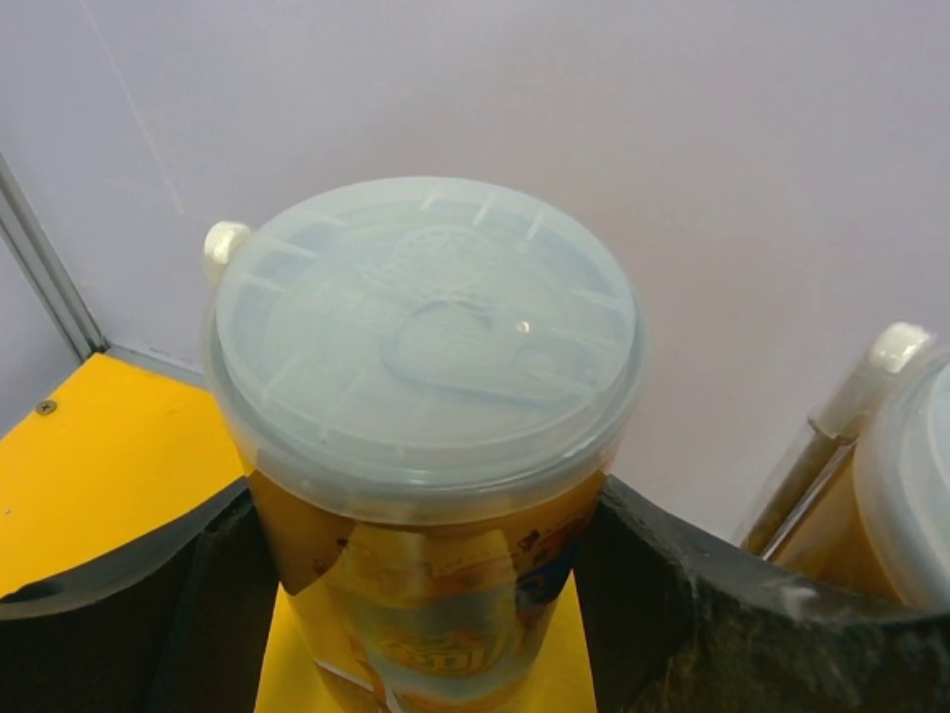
Say how far the tool tip is from the plastic lid at 431,335.
Answer: 2.6in
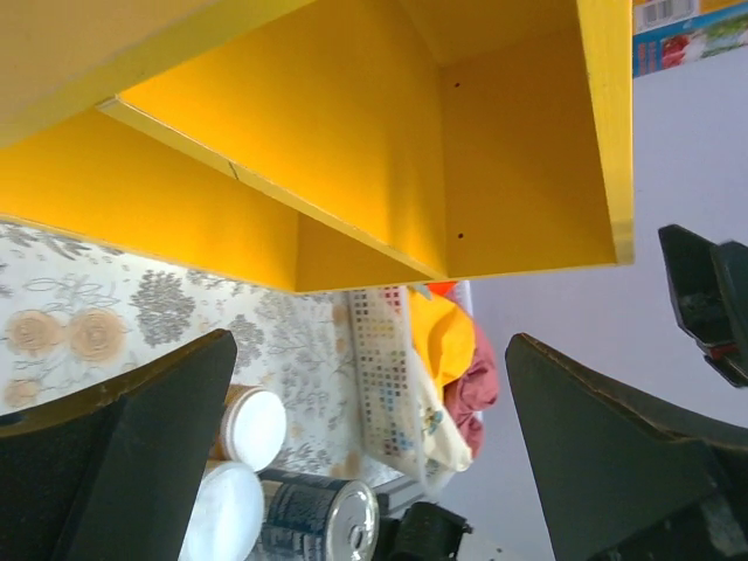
Say how far the tool tip is from the grey-lidded can at 320,519.
Answer: 11.6in
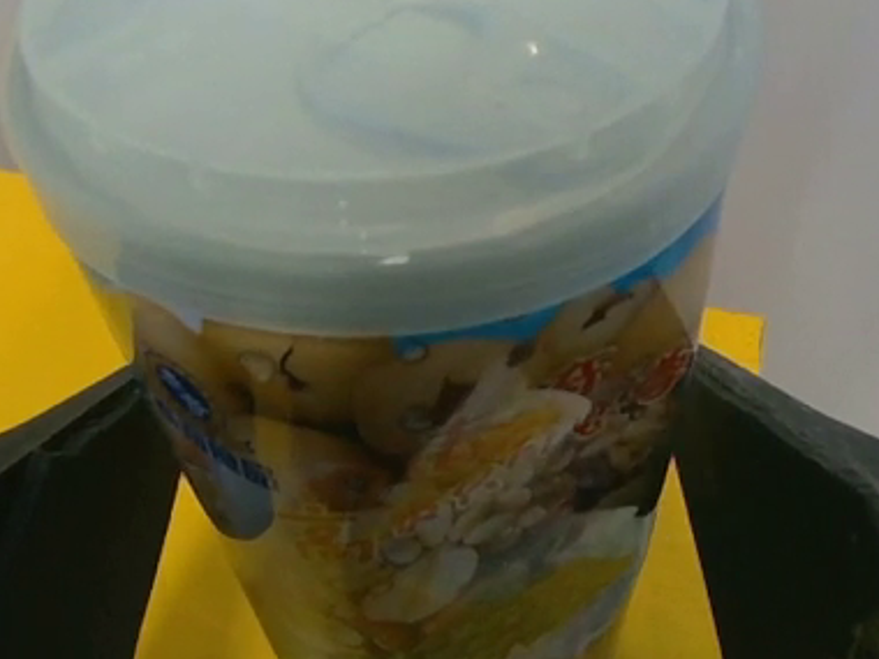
Say how far the tool tip is from the translucent lid at 324,86.
Answer: 3.2in
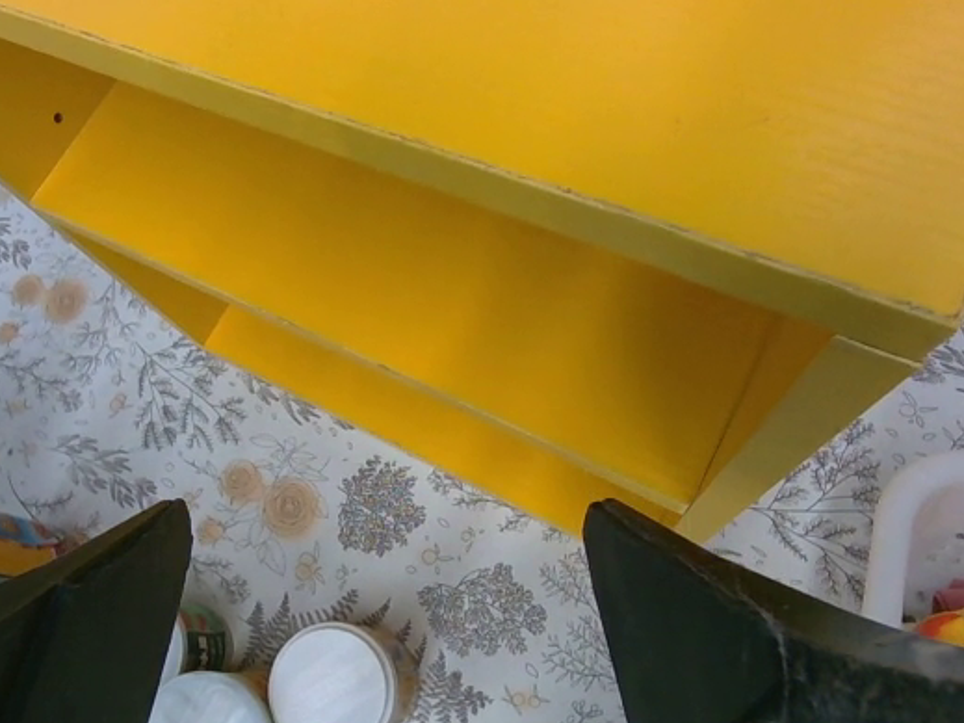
Say how far the tool tip is from the white-lidded can at 340,679.
Answer: 9.5in
